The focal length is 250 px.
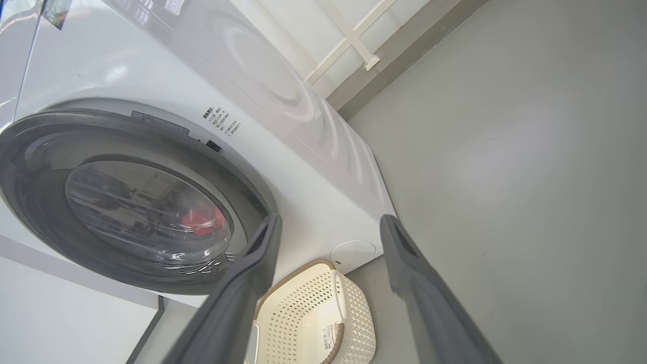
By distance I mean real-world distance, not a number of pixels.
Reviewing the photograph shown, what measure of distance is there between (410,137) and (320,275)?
548 millimetres

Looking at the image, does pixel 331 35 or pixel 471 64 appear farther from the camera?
pixel 331 35

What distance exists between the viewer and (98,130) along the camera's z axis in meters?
0.322

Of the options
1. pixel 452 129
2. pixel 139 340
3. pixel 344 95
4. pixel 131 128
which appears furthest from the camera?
pixel 139 340

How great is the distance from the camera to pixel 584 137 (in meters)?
0.458

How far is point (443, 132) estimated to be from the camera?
74.3 cm

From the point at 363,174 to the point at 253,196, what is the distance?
0.334 meters

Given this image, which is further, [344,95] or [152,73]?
[344,95]

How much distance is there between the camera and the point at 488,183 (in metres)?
0.556

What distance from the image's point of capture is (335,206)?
0.499 metres

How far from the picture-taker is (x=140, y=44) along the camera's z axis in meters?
0.296

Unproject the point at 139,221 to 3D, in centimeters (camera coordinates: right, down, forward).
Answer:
(-43.6, 4.2, 58.2)

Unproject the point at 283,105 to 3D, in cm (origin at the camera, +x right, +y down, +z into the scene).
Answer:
(-7.8, -19.1, 48.6)

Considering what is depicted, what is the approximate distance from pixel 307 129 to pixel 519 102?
540 millimetres

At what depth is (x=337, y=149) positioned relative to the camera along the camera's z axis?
59.7 centimetres

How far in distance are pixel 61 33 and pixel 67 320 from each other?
175.3cm

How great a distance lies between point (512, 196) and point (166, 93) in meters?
0.644

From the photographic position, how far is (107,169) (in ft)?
1.358

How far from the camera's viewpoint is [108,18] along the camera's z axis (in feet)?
0.902

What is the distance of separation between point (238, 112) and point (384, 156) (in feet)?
2.044

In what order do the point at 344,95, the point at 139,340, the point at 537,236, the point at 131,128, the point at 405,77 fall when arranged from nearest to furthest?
the point at 131,128, the point at 537,236, the point at 405,77, the point at 344,95, the point at 139,340

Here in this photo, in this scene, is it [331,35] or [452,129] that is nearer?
[452,129]

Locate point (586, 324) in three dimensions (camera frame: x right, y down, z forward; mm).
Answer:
(373, 171, 329)
